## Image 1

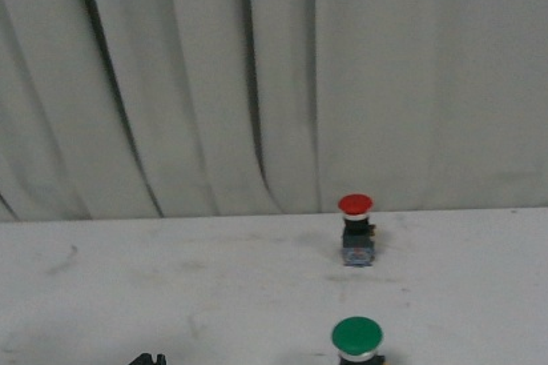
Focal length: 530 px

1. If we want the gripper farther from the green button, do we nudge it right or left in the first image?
left
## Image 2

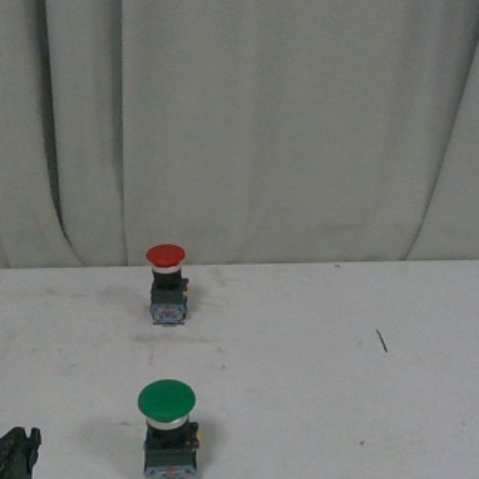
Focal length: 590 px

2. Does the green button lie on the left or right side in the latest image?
left
